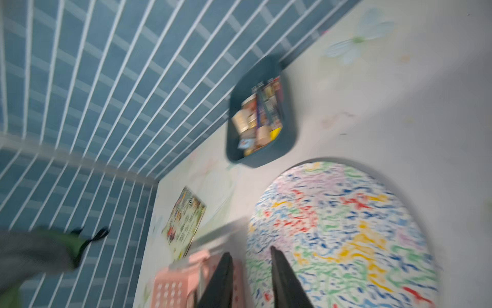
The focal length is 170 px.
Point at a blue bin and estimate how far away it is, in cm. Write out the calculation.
Location: (267, 69)
Opposite edges: (259, 166), (267, 56)
Span in pixels = sqrt((267 - 259)**2 + (166 - 56)**2) = 110 px
Physical span ~ 25.8 cm
Depth = focal length * physical span / span in pixels = 170 * 25.8 / 110 = 39.9 cm
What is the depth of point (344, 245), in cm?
22.3
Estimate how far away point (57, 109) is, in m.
0.519
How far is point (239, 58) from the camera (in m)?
0.462
